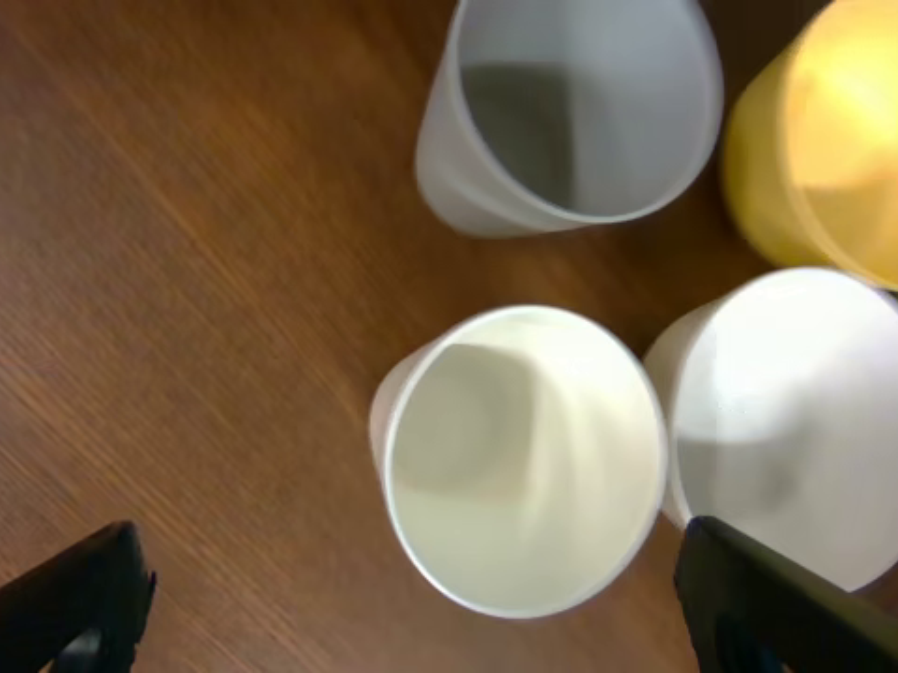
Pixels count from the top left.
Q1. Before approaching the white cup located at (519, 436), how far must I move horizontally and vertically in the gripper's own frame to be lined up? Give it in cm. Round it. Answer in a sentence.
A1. The alignment correction needed for the white cup located at (519, 436) in gripper coordinates is 4 centimeters right and 6 centimeters down.

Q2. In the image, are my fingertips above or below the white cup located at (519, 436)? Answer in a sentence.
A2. The fingertips appear below the white cup located at (519, 436) in the image.

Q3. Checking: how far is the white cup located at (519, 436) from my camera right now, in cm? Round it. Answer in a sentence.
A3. Judging by eye, the white cup located at (519, 436) is 22 centimeters from the camera.

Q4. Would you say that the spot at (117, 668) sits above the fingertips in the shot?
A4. No.

